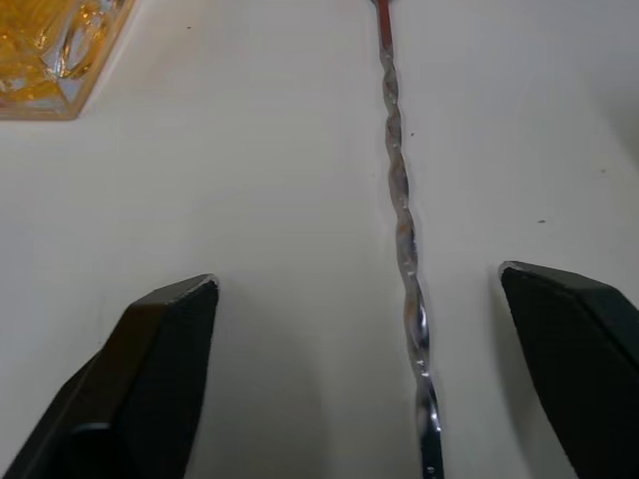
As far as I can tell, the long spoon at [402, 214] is 4.7 inches from the camera.
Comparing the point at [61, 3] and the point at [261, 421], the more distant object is the point at [61, 3].
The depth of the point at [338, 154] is 5.1 inches.
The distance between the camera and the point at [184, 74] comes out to 6.2 inches.
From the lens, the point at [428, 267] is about 4.3 inches away.
